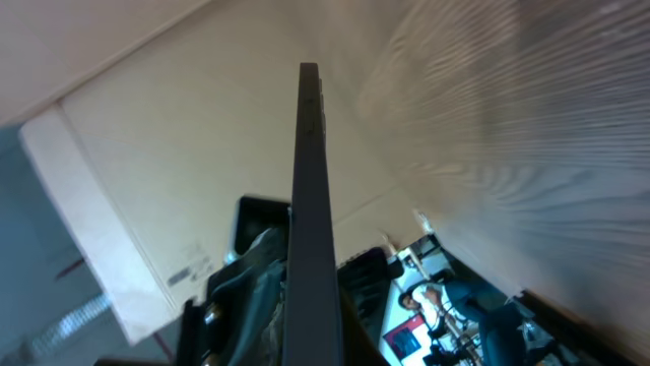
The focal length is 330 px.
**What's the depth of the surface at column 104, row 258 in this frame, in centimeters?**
The depth is 96.4 cm.

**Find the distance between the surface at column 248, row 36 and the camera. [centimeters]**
Close to 87.3 cm.

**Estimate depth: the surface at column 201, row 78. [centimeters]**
Around 89.4 cm.

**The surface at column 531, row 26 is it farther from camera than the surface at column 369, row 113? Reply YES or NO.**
NO.

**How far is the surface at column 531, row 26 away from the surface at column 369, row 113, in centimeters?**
Approximately 52.0 cm.

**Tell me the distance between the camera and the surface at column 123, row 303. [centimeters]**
Looks like 96.9 cm.

